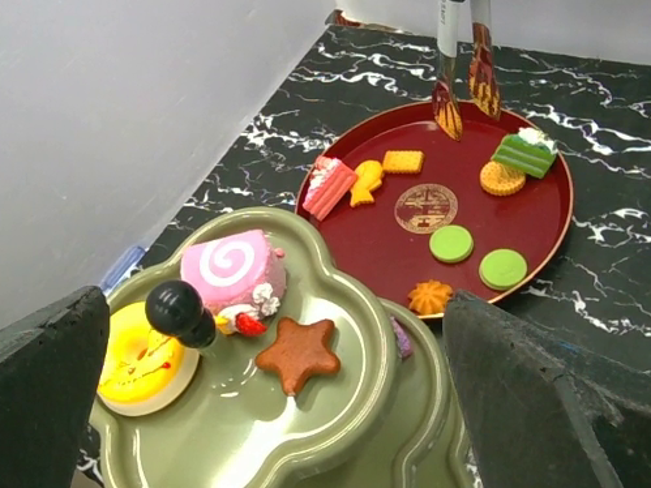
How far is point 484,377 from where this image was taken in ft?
0.402

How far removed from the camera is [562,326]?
54.3 centimetres

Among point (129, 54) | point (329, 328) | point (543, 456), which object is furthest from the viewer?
point (129, 54)

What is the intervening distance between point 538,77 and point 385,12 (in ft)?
0.969

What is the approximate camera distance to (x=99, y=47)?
638 mm

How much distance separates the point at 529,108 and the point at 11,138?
0.604m

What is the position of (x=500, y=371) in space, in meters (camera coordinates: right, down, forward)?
(0.034, 0.025, 0.114)

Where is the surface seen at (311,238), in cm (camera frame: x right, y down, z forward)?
(-1.0, -0.4, 35.2)

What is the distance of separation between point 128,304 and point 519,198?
0.438 m

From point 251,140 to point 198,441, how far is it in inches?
22.30

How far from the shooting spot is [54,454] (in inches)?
4.38

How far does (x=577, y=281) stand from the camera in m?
0.563

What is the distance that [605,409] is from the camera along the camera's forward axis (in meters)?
0.079

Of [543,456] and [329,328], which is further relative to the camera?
[329,328]

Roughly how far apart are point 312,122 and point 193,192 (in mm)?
195

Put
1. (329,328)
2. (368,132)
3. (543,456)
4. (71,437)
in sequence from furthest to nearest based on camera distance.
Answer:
(368,132)
(329,328)
(71,437)
(543,456)

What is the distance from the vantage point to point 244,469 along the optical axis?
0.968 ft

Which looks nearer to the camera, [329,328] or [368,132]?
[329,328]

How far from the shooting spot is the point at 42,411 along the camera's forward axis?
0.348 ft

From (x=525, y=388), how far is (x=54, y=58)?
2.113 ft

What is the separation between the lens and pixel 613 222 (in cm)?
58.7

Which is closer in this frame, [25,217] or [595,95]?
[25,217]

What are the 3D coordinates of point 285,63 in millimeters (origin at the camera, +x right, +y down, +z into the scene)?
(-65, -284, 878)
